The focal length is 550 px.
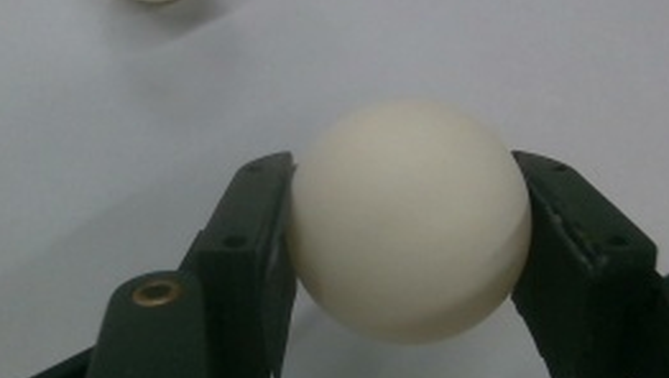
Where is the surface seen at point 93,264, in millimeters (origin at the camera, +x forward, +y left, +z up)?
(135, 58, -18)

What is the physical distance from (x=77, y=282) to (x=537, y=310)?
0.345 feet

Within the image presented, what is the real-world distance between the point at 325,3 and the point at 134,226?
0.329 feet

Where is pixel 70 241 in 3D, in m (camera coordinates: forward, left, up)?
(0.137, 0.064, -0.013)

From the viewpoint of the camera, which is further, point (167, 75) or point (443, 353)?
point (167, 75)

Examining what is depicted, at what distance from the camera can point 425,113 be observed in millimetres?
76

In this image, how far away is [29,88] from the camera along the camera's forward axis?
0.155 metres

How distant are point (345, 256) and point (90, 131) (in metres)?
0.108

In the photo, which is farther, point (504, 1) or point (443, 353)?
point (504, 1)

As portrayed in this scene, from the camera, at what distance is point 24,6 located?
16.8cm

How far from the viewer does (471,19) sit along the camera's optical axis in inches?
7.78

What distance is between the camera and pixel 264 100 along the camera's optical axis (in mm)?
166

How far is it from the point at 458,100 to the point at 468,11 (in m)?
0.043

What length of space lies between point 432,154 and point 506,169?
1.2cm

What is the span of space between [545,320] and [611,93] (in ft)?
0.480

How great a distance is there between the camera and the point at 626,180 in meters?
0.174

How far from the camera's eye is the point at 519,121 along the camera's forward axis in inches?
7.03

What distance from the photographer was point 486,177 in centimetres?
7.2

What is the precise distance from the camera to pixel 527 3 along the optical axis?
0.679ft

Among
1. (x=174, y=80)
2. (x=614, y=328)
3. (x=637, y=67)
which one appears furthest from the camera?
(x=637, y=67)

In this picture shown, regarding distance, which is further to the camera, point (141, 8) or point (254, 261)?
point (141, 8)

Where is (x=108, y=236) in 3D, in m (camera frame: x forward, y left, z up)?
(0.139, 0.056, -0.012)

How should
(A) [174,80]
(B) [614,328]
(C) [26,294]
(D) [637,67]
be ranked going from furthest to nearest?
(D) [637,67]
(A) [174,80]
(C) [26,294]
(B) [614,328]
